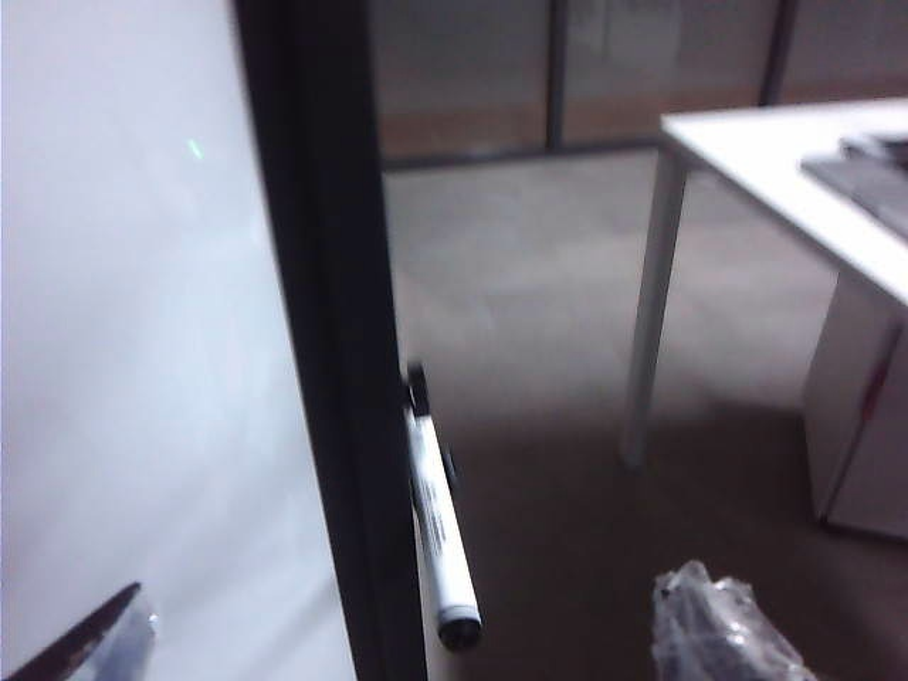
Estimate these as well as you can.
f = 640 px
Q1. Along the gripper's forward direction, how far do the fingertips have left to the slim white-barrelled marker pen at x=436, y=527?
A1. 114 millimetres

